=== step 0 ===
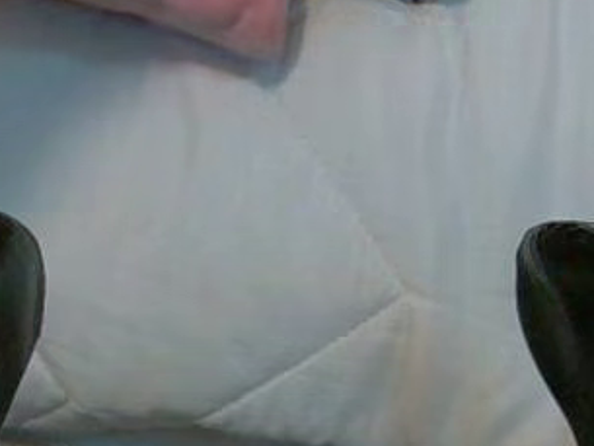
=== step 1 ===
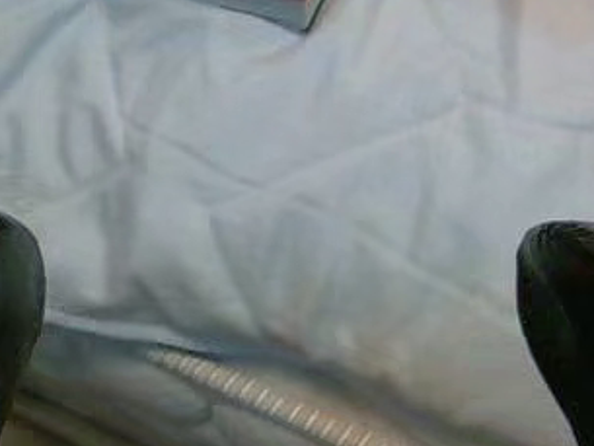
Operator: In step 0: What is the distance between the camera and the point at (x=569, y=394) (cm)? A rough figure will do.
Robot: 10 cm
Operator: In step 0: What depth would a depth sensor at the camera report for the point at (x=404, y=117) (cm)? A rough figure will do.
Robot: 24 cm
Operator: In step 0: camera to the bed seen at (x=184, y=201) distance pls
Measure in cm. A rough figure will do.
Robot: 25 cm
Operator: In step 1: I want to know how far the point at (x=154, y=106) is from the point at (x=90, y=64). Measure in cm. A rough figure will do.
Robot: 3 cm
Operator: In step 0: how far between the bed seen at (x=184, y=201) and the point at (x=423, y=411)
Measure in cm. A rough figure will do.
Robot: 10 cm
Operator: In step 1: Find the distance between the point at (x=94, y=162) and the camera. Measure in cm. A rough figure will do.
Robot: 28 cm
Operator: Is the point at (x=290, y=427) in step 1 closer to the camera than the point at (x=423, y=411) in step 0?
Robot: no
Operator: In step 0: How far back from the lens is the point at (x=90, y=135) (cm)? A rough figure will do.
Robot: 26 cm
